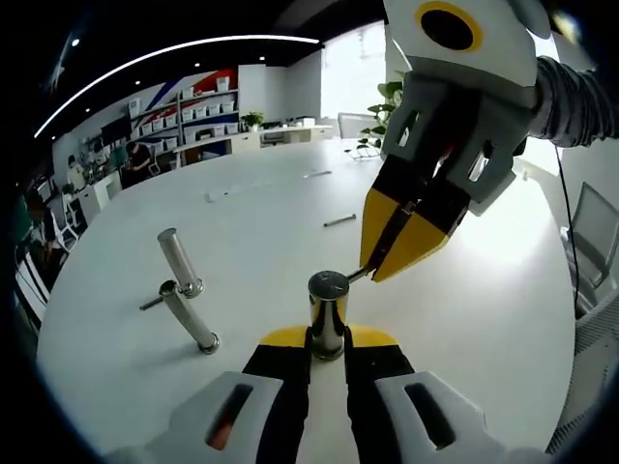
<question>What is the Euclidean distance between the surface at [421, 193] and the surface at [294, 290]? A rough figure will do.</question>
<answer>about 0.13 m</answer>
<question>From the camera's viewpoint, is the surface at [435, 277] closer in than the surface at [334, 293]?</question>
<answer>no</answer>
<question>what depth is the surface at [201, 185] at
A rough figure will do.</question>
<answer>about 0.46 m</answer>
